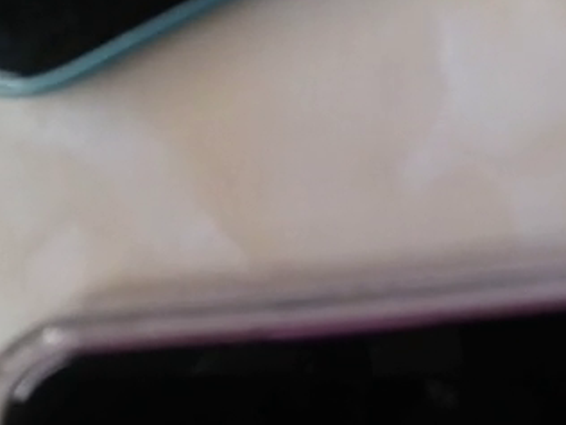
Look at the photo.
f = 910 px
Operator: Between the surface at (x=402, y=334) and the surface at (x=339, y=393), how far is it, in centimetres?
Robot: roughly 0.8cm
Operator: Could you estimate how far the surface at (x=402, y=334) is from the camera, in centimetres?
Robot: roughly 8.3cm
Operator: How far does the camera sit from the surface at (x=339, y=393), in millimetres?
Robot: roughly 84mm
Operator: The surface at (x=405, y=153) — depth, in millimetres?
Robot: roughly 89mm
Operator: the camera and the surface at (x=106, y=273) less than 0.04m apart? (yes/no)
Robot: no
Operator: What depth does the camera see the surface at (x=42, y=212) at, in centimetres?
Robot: roughly 9.1cm
